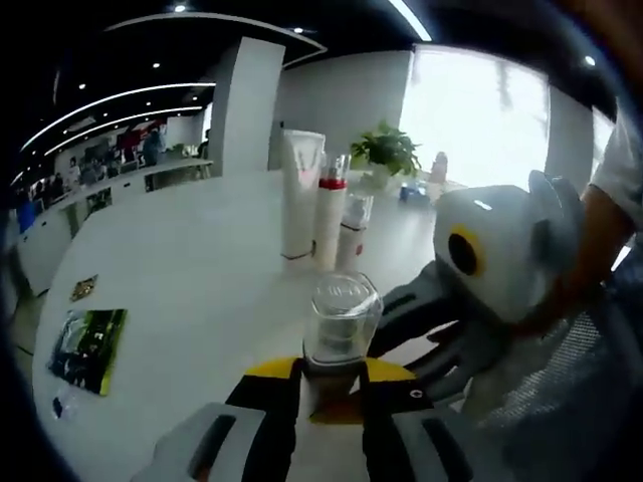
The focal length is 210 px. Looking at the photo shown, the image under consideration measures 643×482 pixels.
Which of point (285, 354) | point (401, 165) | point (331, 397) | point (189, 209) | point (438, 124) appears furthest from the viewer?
point (438, 124)

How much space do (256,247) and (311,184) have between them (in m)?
0.168

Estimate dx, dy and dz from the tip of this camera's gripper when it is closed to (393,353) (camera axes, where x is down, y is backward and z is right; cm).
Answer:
(4.5, -7.3, 6.6)

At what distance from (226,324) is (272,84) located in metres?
2.949

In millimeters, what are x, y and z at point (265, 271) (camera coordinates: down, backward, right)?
(15, -293, -93)

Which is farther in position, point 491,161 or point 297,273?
point 491,161

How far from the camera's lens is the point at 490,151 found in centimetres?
143.8

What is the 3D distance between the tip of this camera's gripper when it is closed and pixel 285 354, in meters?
0.081

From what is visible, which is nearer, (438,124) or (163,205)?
(163,205)

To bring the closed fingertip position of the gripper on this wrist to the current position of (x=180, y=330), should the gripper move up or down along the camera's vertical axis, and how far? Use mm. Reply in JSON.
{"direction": "down", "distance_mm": 25}

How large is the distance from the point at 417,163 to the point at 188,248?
104.5cm

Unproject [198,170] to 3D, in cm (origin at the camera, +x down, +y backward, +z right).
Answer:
(-120.5, -223.2, -176.3)

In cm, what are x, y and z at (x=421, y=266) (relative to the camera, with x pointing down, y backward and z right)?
(1.0, -36.5, 16.5)

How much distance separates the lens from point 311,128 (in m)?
2.516

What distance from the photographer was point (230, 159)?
2.130 m

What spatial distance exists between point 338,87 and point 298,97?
0.700 metres

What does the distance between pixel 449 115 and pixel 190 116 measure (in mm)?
5072

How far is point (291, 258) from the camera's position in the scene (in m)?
0.270

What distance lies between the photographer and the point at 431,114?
5.520 ft

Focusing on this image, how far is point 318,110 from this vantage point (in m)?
2.360

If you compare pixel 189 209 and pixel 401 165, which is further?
pixel 401 165

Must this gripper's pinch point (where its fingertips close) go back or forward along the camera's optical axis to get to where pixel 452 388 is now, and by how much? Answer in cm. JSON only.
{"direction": "back", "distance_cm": 4.1}

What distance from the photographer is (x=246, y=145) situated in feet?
7.175

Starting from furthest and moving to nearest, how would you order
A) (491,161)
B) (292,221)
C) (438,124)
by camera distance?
(438,124) → (491,161) → (292,221)

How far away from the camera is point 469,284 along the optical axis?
3.50 inches

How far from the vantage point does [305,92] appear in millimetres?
2350

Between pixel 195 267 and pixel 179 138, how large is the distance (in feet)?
17.104
